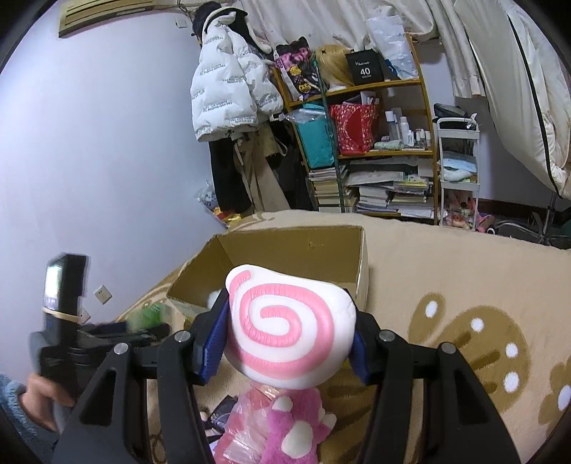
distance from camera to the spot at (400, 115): 838 mm
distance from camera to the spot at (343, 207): 1020 mm
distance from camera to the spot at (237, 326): 94 mm
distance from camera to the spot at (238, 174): 1173 mm
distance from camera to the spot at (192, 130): 1205 mm
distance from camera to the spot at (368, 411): 171 mm
